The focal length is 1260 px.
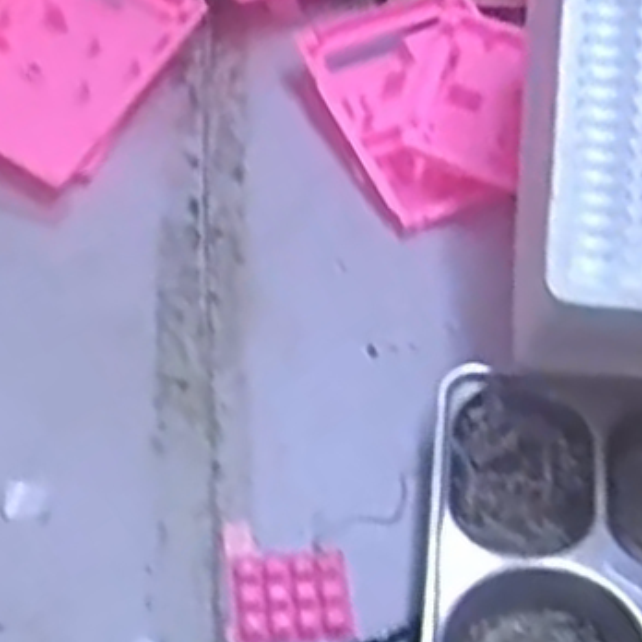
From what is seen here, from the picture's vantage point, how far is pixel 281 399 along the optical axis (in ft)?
2.311

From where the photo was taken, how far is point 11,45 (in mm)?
816

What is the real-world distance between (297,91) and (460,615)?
0.396 meters

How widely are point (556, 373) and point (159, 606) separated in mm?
246

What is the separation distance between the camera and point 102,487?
2.151ft

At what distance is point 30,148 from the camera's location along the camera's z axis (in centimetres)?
78.6

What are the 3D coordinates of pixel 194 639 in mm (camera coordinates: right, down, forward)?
(-62, 156, 605)

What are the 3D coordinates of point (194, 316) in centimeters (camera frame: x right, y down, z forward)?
(-7.4, -0.2, 73.3)

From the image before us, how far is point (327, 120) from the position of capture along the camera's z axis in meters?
0.819

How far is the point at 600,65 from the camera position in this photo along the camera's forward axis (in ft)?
2.068

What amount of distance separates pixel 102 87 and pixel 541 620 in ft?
1.401

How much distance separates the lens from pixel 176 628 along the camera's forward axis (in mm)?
608

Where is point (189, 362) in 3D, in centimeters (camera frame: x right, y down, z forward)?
(-7.5, 2.4, 71.1)

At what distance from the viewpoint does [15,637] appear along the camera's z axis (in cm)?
60.6

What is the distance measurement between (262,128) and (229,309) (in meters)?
0.156

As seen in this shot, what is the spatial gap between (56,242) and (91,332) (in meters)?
0.073

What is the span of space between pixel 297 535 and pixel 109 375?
14.2 centimetres

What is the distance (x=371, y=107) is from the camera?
0.819 meters
